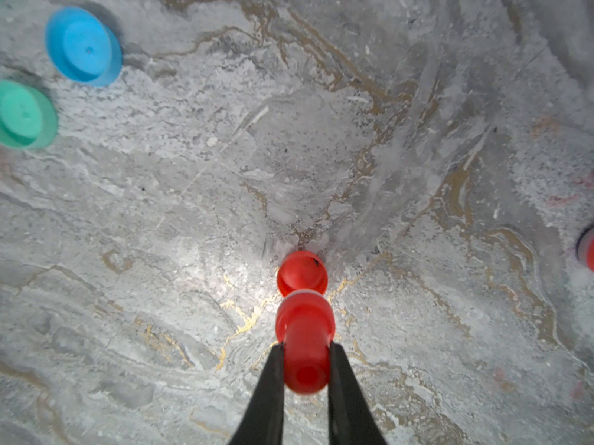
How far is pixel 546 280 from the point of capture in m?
0.136

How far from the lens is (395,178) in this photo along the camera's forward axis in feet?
0.408

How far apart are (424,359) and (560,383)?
0.302ft

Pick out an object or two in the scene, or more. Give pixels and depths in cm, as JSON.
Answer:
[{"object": "red cap", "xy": [302, 271], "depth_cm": 12.7}, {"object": "red stamp", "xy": [305, 319], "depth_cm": 9.4}]

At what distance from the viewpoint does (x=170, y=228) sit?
131 mm

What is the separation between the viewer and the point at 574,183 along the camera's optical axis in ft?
0.404

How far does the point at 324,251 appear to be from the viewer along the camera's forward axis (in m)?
0.133

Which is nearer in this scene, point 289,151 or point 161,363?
point 289,151

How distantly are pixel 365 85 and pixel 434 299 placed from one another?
11.3 centimetres

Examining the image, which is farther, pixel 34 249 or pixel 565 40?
pixel 34 249

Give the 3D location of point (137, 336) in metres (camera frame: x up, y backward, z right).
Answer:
(-0.059, -0.145, -0.088)

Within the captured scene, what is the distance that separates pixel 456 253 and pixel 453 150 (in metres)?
0.052

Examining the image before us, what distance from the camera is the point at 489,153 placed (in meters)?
0.121

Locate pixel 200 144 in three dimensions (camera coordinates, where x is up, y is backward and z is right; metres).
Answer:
(0.035, -0.122, -0.046)

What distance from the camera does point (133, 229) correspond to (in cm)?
13.1

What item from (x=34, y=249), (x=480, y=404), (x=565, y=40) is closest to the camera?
(x=565, y=40)

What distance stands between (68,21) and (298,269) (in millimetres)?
140

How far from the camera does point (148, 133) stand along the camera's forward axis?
121mm
